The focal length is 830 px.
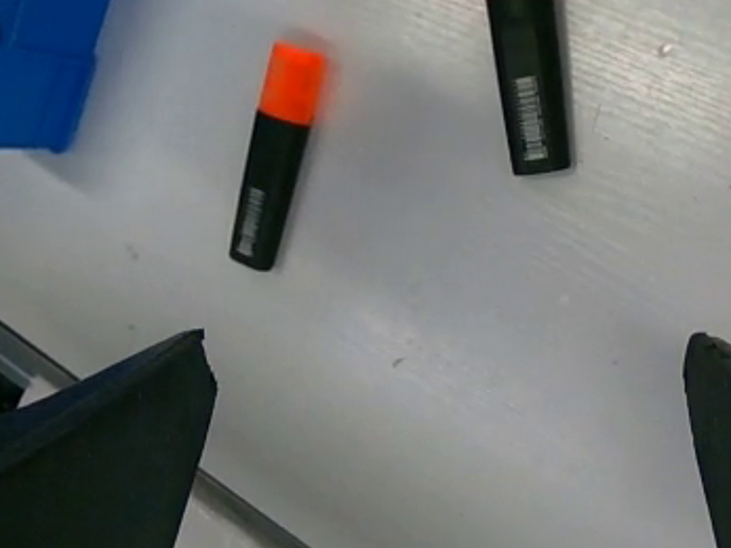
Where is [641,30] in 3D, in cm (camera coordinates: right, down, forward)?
(10.6, -9.4, 30.6)

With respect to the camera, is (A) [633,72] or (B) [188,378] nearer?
(B) [188,378]

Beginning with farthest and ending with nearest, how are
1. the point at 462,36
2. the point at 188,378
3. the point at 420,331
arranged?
the point at 420,331
the point at 462,36
the point at 188,378

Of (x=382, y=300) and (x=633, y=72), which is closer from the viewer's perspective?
(x=633, y=72)

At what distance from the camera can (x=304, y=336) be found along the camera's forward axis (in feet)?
1.324

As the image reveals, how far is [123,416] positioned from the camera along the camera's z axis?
0.119 metres

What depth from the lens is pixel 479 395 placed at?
358 mm

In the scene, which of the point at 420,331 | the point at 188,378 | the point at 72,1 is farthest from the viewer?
the point at 72,1

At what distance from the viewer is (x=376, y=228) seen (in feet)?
1.235

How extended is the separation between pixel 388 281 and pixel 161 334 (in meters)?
0.141

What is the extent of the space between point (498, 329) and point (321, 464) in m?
0.117

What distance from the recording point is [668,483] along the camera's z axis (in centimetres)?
31.9

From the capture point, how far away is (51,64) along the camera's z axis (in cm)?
43.4

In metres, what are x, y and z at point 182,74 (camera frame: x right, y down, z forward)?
(-0.091, -0.100, 0.426)

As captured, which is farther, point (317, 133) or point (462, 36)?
point (317, 133)

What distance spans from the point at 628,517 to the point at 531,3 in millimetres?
210

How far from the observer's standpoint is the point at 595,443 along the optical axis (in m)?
0.333

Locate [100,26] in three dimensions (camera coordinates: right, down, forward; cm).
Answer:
(-13.8, -13.0, 44.9)

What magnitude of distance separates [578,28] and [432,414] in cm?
17.7

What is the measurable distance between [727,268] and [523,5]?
5.06 inches

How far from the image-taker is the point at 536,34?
31.4 cm

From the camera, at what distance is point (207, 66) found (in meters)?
0.417

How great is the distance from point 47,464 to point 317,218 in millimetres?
296
